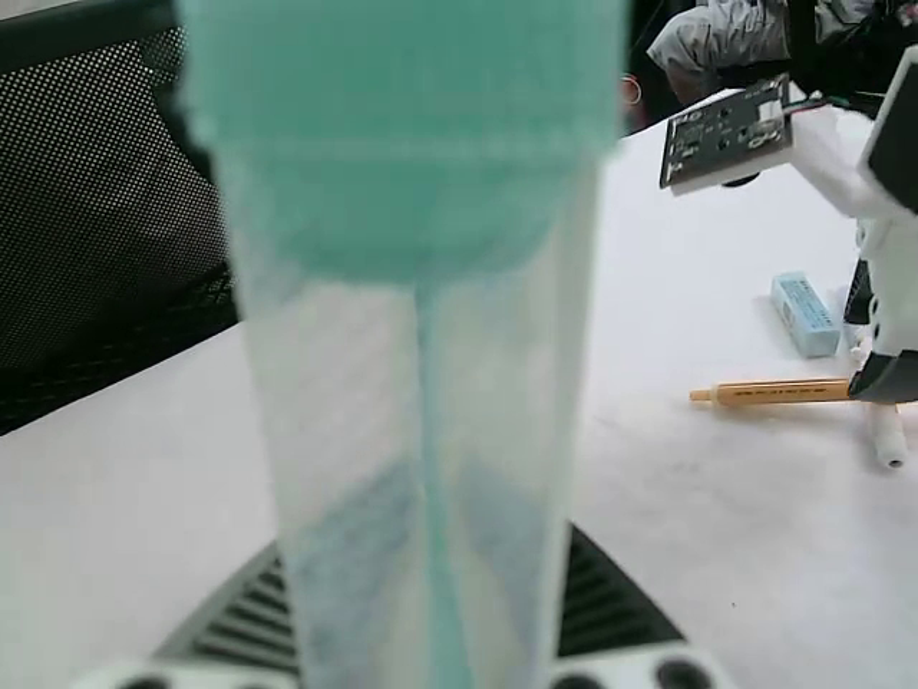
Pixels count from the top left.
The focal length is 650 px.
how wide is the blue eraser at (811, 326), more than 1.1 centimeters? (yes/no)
yes
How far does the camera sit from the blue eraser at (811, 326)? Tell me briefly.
I'd say 34 centimeters.
